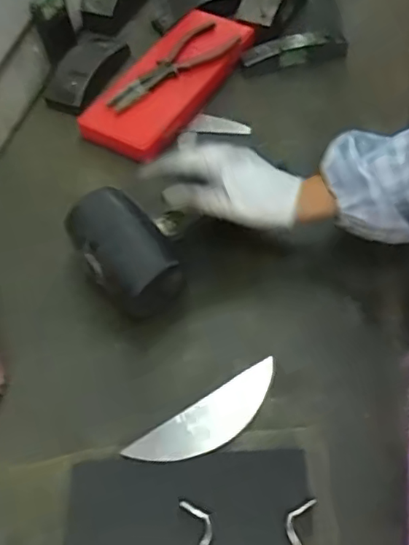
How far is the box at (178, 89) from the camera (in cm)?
70.4
